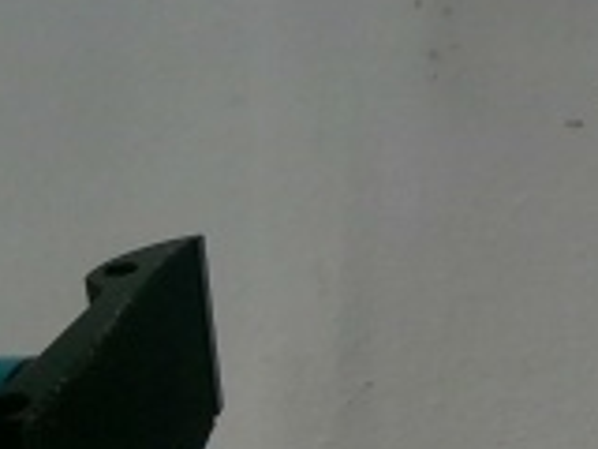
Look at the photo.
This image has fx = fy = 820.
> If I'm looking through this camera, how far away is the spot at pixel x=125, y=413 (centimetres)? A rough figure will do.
8 centimetres
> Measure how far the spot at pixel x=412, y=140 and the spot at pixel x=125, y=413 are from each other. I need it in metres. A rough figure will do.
0.14 metres
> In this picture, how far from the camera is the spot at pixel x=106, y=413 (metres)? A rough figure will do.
0.08 metres
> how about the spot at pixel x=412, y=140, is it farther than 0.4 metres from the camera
No
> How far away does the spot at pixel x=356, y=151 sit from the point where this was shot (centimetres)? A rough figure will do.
20 centimetres
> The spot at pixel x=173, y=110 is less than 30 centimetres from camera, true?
Yes
